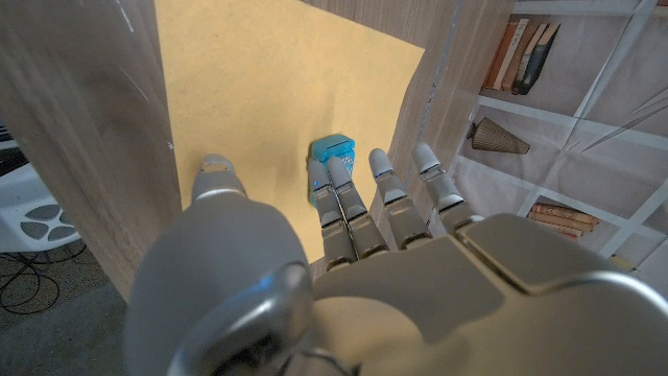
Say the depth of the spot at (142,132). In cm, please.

14.5 cm.

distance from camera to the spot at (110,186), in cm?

14.6 cm.

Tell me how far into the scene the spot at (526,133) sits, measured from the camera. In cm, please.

52.8 cm.

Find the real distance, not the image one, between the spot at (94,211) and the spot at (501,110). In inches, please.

28.0 in.

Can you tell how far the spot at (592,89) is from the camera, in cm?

43.5 cm.

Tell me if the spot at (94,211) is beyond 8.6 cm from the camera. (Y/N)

Y.

